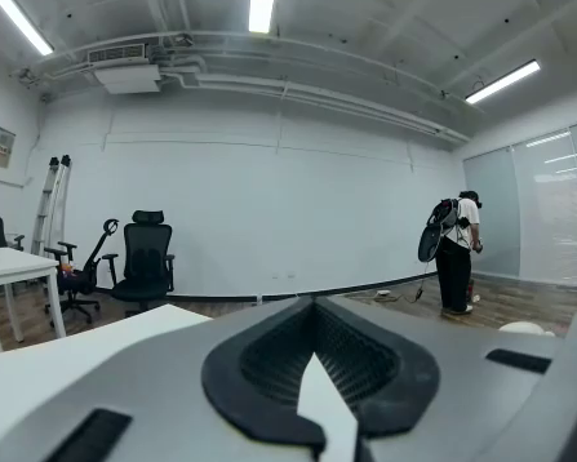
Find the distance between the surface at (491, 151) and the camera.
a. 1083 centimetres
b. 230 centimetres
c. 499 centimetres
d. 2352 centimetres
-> b
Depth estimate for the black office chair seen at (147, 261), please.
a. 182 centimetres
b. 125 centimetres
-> a
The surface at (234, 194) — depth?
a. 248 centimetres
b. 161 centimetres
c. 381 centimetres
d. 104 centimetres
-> a
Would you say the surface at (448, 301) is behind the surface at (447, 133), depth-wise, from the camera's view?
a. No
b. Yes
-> a
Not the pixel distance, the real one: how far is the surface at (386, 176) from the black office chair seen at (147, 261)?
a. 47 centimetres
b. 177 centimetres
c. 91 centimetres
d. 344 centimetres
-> d
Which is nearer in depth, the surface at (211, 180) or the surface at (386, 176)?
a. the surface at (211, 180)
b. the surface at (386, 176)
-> a
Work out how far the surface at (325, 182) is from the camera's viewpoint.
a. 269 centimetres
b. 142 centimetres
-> a
